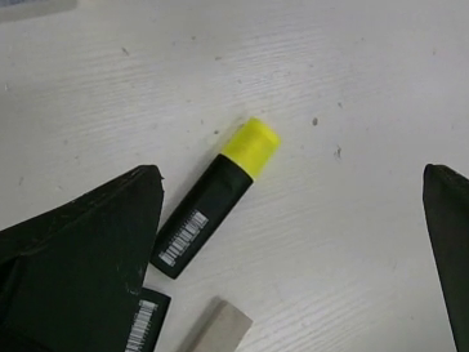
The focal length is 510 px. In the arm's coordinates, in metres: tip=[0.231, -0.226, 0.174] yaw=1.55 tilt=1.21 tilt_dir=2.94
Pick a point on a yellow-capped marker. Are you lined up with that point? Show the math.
Yellow-capped marker: pixel (214, 197)
Where the gripper would land, going straight down: (178, 217)
Error right in the image ~ 0.019 m
Error up in the image ~ 0.011 m
Image right, in the arm's axes = (cos(yaw), sin(yaw)) = (cos(1.55), sin(1.55)) = (0.021, 1.000)
Image up, in the arm's axes = (-sin(yaw), cos(yaw)) = (-1.000, 0.021)
Move = error right * image right + error up * image up = 0.019 * (0.021, 1.000) + 0.011 * (-1.000, 0.021) = (-0.011, 0.019) m
Target = tip + move = (0.231, -0.226) + (-0.011, 0.019) = (0.220, -0.207) m
Length of the move = sqrt((-0.011)**2 + 0.019**2) = 0.022 m
Lined up (within 0.02 m)? 0.022 >= 0.02, so no
